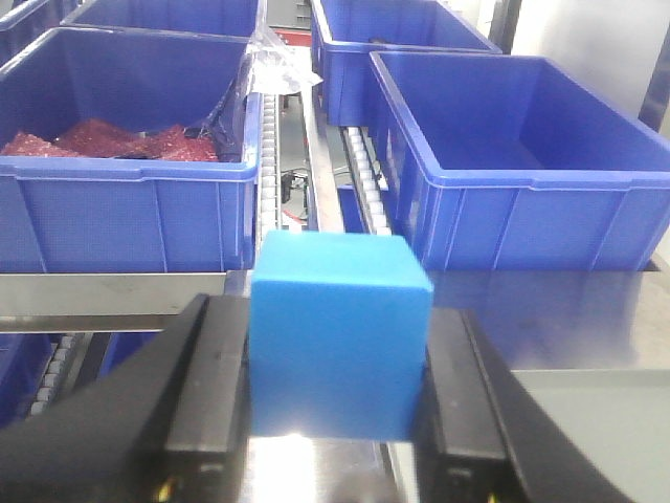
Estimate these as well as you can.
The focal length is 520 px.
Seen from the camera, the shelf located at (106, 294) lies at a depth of 627 millimeters.
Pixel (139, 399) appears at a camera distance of 77 millimeters.
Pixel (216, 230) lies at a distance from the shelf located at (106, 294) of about 160 millimeters.
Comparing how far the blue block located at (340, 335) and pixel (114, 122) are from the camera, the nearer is the blue block located at (340, 335).
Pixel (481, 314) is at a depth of 577 millimeters.
